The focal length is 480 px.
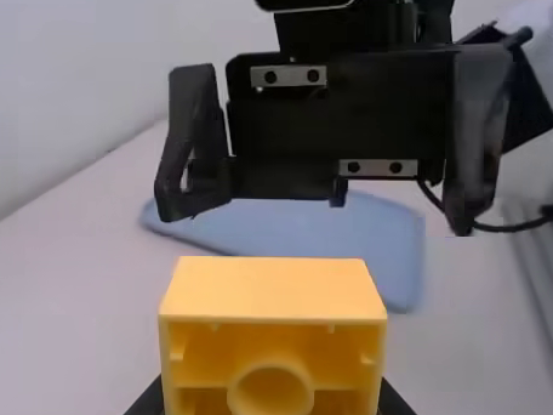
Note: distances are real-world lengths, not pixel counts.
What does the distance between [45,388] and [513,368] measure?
473 mm

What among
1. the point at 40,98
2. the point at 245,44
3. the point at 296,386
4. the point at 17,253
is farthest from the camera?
the point at 245,44

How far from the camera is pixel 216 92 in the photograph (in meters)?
0.204

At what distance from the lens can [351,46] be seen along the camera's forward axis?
0.694 feet

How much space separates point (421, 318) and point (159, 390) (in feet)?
1.738

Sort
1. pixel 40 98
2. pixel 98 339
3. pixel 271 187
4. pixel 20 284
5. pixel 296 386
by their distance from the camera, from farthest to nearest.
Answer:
pixel 40 98
pixel 20 284
pixel 98 339
pixel 271 187
pixel 296 386

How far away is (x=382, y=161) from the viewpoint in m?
0.217

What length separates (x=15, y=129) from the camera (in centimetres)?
58.5

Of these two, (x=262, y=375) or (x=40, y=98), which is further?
(x=40, y=98)

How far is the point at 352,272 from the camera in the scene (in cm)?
7.5

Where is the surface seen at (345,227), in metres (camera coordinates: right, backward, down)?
(0.100, -0.701, 0.030)

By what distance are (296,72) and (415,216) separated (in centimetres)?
60.4

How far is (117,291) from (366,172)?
0.374 metres

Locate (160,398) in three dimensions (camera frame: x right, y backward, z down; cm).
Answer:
(-1.9, -7.5, 3.1)

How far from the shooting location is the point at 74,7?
62.0 cm

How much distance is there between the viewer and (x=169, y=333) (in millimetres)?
64

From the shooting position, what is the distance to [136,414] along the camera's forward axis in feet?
0.229

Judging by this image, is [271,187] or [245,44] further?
[245,44]

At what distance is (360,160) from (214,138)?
0.222ft

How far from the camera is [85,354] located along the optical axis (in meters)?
0.425

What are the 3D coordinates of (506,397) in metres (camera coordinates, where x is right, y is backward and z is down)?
(0.232, -0.477, 0.192)

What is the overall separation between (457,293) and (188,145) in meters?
0.541

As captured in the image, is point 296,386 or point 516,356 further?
point 516,356
